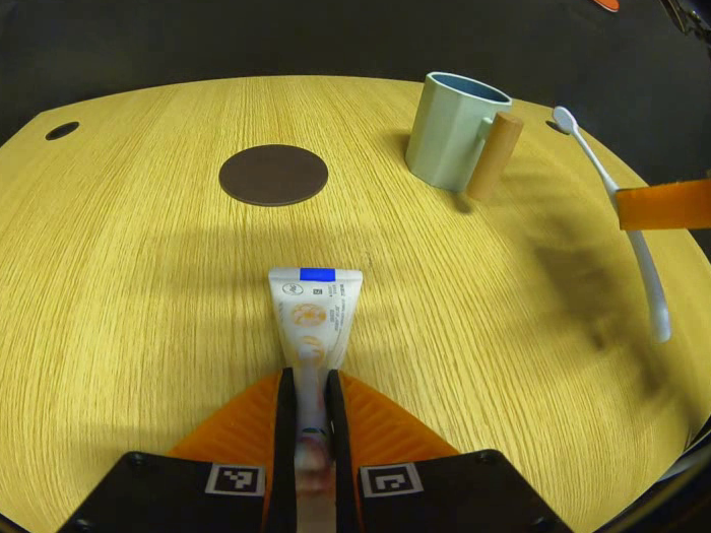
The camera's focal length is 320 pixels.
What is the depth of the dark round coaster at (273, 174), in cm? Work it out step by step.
True size ≈ 9.4 cm
Edges: (218, 175), (327, 175)
Size in the image = 327 − 218 = 109 px
Distance = focal length × true size / size in the image = 320 × 9.4 / 109 = 27.6 cm
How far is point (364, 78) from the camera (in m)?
0.463
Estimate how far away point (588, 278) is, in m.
0.210
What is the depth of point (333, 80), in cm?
44.5
